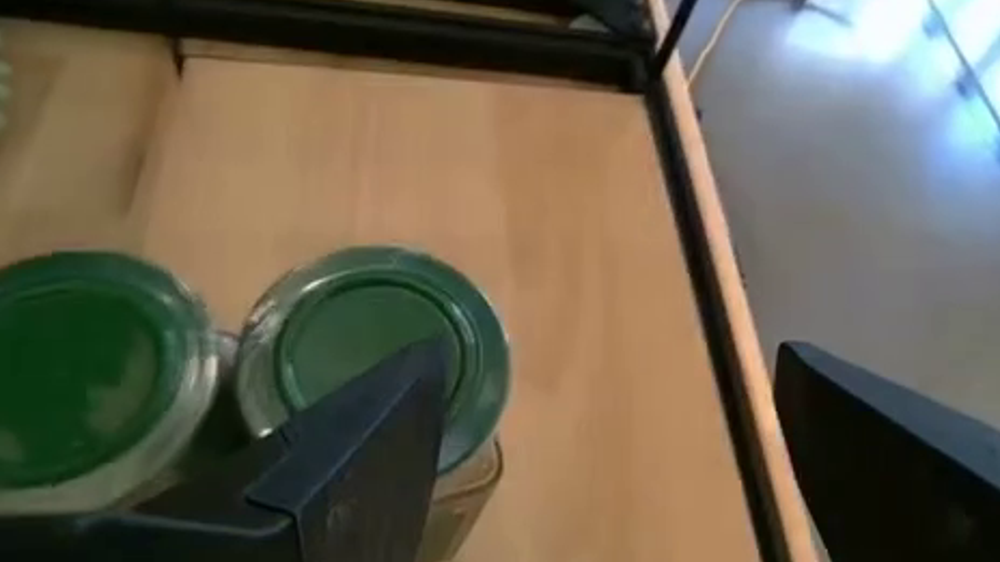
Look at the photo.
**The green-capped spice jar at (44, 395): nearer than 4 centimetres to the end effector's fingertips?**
No

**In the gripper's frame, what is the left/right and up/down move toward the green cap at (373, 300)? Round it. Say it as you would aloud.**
Four centimetres left; zero centimetres up

